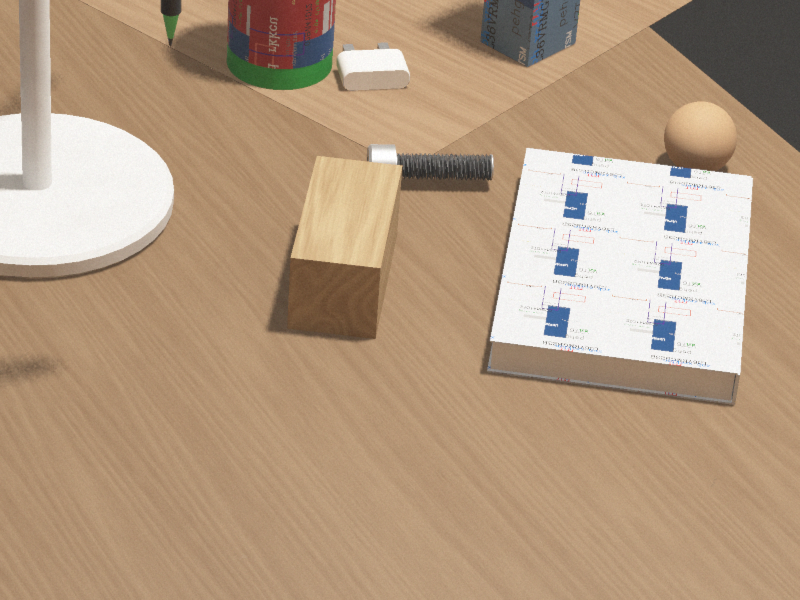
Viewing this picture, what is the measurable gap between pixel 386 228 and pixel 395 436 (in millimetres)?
129

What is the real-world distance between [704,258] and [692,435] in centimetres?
13.4

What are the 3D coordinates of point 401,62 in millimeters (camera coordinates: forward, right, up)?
(1703, 1, 145)

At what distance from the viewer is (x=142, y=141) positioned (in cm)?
161.6

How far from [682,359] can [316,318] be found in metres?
0.196

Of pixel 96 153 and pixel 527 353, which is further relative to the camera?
pixel 96 153

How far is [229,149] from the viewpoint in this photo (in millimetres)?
1638

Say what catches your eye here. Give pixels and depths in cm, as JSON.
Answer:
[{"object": "block", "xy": [344, 247], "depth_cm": 148.2}, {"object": "bolt", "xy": [434, 164], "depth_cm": 160.9}]

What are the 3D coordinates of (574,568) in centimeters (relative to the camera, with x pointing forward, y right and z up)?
(135.3, 8.5, -13.0)

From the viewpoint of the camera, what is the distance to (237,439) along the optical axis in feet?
4.653

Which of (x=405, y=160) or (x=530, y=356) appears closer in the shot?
(x=530, y=356)

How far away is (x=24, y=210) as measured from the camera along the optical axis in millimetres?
1549

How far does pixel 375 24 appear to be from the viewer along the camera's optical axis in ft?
5.797

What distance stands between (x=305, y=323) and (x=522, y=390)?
0.405 feet

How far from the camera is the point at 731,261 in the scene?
1.539 meters

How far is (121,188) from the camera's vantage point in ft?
5.160

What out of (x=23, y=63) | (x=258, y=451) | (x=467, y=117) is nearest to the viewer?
(x=258, y=451)

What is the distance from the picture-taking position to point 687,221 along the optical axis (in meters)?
1.569
